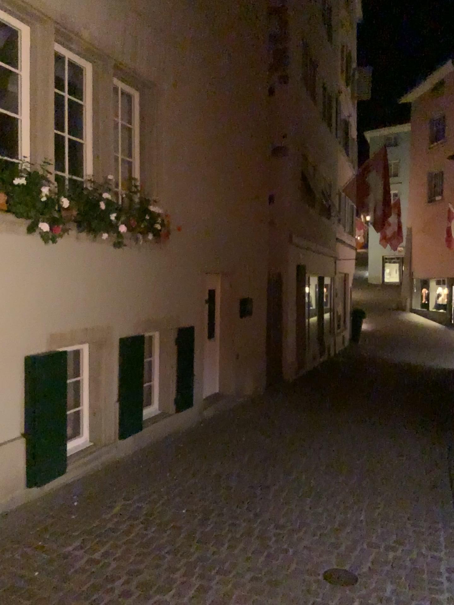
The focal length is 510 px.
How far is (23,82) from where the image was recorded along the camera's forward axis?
3857 mm

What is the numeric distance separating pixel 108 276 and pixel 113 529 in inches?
90.2

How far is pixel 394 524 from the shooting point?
3697 mm

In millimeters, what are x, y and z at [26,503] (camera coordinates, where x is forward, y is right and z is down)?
(3824, -1510, 1567)

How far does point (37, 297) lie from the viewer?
13.2ft

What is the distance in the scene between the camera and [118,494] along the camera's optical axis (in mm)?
4098

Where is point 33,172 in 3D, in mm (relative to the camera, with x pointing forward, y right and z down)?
(3754, -1429, -914)

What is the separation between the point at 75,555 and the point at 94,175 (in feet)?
10.6

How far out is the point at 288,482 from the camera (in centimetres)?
445

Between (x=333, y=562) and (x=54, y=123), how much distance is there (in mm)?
3920

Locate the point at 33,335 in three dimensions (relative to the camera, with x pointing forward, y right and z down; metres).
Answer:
(4.02, -1.53, 0.32)

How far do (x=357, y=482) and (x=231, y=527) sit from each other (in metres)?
1.47

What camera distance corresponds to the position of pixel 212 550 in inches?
126

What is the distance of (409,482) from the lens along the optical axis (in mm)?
4551

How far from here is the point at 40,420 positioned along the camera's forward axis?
13.0 ft

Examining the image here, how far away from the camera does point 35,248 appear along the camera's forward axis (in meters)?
3.95
